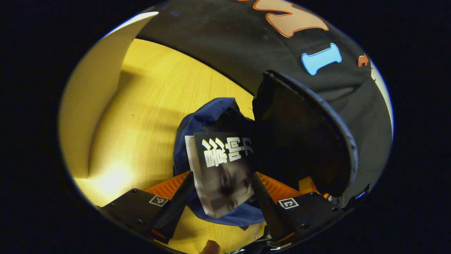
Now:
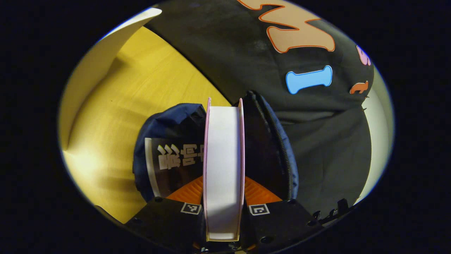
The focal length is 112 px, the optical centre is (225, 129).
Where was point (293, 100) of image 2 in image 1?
[315, 81]
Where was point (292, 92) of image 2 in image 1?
[312, 73]
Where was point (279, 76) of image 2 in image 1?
[295, 60]
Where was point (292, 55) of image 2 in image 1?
[299, 38]
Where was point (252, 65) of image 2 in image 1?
[266, 53]
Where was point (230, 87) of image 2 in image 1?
[251, 80]
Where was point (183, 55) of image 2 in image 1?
[193, 58]
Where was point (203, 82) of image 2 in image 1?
[223, 81]
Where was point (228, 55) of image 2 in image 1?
[240, 49]
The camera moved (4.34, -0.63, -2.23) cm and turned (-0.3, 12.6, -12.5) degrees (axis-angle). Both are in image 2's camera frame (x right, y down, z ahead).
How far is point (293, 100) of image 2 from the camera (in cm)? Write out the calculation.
Same point in image 1: (315, 81)
Lens distortion: too large to triangulate
Depth by eye ≈ 42.6 cm
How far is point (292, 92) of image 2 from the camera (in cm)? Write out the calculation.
Same point in image 1: (312, 73)
Lens distortion: too large to triangulate
Depth by eye ≈ 40.0 cm
